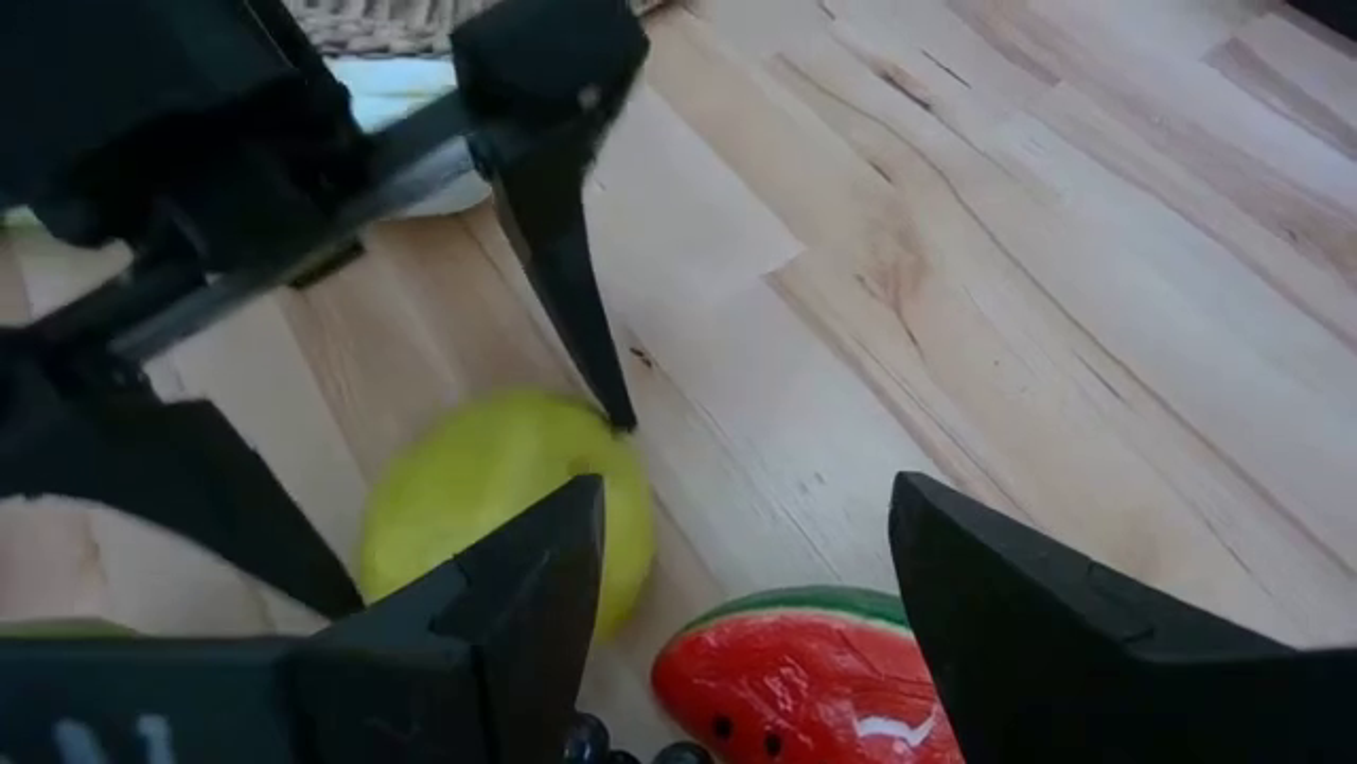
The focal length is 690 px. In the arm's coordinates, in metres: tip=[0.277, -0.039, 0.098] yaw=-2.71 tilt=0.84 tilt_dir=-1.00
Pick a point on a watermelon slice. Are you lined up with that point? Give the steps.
Watermelon slice: at (806, 680)
Spot straight below the gripper: (774, 590)
Error right in the image ~ 0.007 m
Error up in the image ~ -0.021 m
Image right, in the arm's axes = (cos(yaw), sin(yaw)) = (cos(-2.71), sin(-2.71)) = (-0.908, -0.418)
Image up, in the arm's axes = (-sin(yaw), cos(yaw)) = (0.418, -0.908)
Move = error right * image right + error up * image up = 0.007 * (-0.908, -0.418) + (-0.021) * (0.418, -0.908) = (-0.015, 0.016) m
Goal = tip + move = (0.277, -0.039) + (-0.015, 0.016) = (0.262, -0.023) m
Distance to move = sqrt((-0.015)**2 + 0.016**2) = 0.022 m
Lined up (within 0.02 m)? 0.022 >= 0.02, so no
